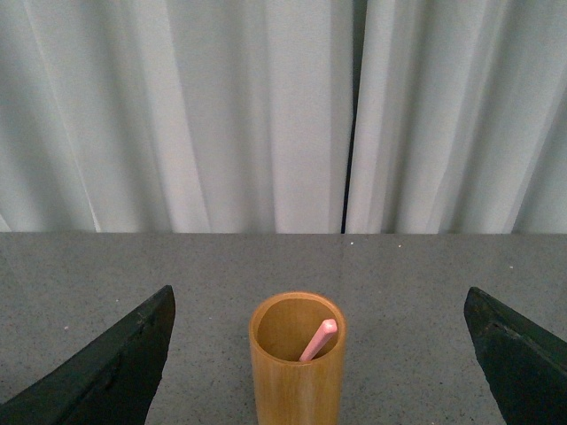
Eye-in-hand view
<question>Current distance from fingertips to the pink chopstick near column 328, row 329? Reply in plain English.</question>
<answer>Straight-line range from the fingertips to the pink chopstick near column 328, row 329: 4.2 inches.</answer>
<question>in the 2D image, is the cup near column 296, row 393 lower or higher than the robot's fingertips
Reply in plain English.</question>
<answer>In the 2D image, the cup near column 296, row 393 appears lower than the robot's fingertips.</answer>
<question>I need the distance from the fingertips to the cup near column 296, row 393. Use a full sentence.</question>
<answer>The gap from the gripper tips to the cup near column 296, row 393 is around 8.0 inches.</answer>
